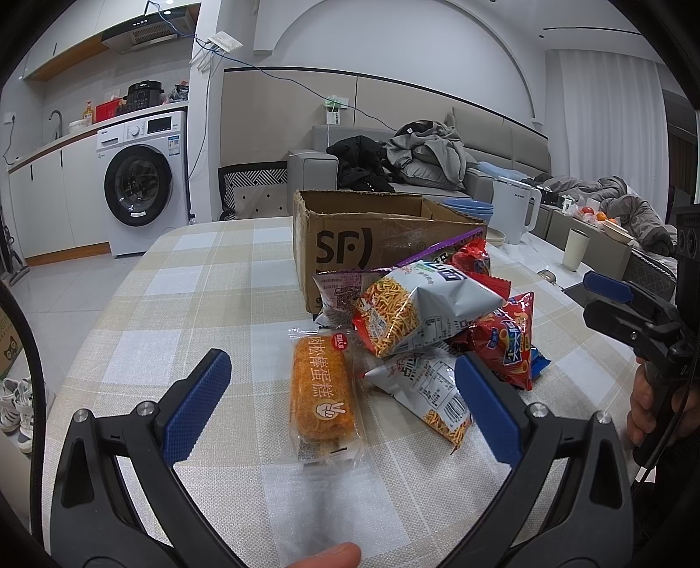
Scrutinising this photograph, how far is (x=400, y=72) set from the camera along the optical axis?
89.71 inches

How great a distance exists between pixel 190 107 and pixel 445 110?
8.940ft

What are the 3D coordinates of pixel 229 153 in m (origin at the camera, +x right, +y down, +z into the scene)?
(-1.068, -1.152, 2.185)

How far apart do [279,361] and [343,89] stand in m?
2.774

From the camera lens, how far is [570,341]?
26.8 centimetres

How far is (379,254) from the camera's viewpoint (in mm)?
272

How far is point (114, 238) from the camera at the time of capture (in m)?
1.454

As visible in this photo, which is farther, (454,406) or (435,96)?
(435,96)

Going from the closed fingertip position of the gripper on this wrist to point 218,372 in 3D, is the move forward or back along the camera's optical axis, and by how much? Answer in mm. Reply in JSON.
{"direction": "back", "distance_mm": 37}

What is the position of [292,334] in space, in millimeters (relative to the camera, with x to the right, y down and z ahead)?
(-55, 64, 283)

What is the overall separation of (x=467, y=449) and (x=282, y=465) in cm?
13.6

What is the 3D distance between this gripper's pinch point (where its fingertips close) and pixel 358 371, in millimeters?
116

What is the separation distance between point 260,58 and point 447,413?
288.7 centimetres

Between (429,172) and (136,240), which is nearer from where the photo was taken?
(136,240)

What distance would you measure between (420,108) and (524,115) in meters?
2.135

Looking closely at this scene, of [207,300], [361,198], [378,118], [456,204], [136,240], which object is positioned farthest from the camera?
[378,118]

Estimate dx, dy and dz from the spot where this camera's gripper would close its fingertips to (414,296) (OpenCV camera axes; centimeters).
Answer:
(4.1, -2.3, 1.9)

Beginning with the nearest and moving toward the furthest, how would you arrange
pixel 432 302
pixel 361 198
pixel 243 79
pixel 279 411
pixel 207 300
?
pixel 432 302
pixel 279 411
pixel 207 300
pixel 361 198
pixel 243 79

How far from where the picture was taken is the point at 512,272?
0.460 metres

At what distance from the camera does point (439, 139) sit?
2.077m

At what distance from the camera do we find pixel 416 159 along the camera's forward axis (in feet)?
7.083

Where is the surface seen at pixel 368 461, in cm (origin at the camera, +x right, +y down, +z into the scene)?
(1.7, 12.9, 15.4)

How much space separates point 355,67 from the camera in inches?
84.61

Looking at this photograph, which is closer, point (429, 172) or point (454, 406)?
point (454, 406)

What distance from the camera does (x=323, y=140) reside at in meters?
2.198

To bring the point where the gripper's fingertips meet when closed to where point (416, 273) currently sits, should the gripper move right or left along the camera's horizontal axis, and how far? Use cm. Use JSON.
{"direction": "right", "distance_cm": 4.7}

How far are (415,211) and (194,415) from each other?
1.364ft
